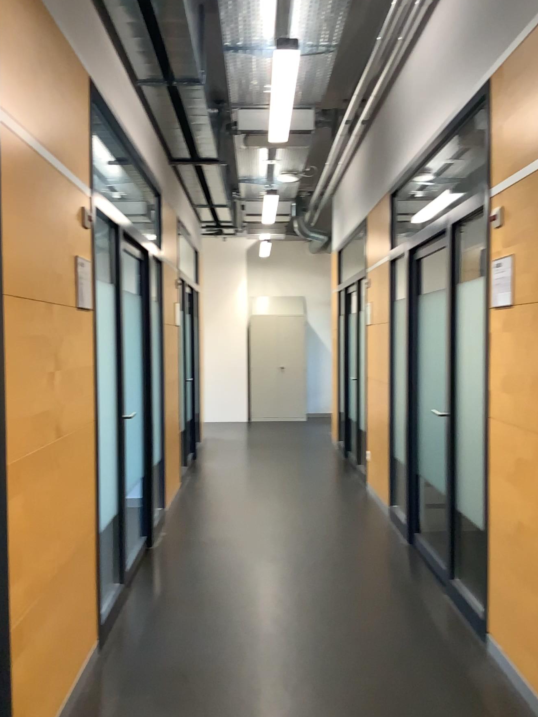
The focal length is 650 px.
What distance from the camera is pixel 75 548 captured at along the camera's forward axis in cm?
263

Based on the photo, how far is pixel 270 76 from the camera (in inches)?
172

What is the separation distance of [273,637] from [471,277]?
1995 millimetres

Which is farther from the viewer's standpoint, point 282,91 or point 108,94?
point 282,91

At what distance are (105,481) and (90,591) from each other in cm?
61

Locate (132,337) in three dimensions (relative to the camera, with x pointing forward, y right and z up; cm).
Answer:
(408, -85, 13)

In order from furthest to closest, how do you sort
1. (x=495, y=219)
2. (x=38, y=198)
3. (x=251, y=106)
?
1. (x=251, y=106)
2. (x=495, y=219)
3. (x=38, y=198)

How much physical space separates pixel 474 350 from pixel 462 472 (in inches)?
26.1

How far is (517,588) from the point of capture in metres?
2.59

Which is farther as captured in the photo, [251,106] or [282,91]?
[251,106]

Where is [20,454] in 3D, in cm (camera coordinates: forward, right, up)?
(202, -77, -30)

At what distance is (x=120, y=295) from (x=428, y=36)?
7.77 feet

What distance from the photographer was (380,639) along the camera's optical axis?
3.08 meters

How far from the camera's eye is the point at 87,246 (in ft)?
9.35

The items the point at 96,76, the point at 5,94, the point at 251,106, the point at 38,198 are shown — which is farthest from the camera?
the point at 251,106

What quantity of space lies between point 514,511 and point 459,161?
1790mm

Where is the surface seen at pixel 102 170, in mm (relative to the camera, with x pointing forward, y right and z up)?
(3295, -841, 950)

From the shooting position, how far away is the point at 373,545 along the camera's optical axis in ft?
14.6

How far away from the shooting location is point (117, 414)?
369cm

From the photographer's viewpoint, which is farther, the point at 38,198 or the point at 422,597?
the point at 422,597

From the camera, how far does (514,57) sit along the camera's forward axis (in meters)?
2.63

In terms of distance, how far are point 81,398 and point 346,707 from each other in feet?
5.38

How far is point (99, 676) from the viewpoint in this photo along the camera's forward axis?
2768mm
